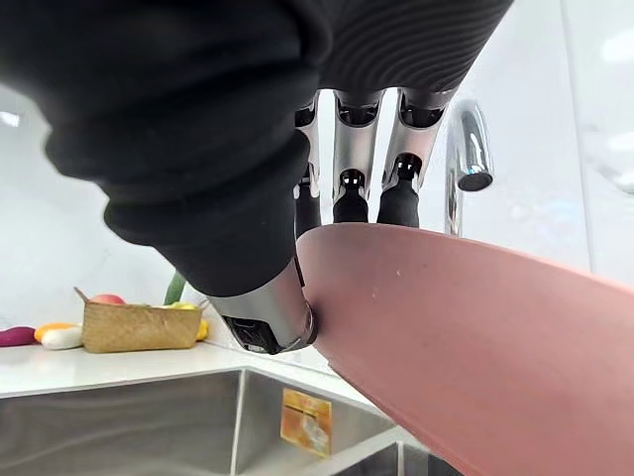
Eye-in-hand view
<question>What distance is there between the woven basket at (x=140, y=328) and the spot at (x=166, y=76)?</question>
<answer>That's roughly 0.775 m.</answer>
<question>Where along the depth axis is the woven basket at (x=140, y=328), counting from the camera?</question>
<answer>Estimated at 0.692 m.</answer>
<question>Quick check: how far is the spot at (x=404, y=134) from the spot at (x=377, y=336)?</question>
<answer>approx 0.087 m</answer>
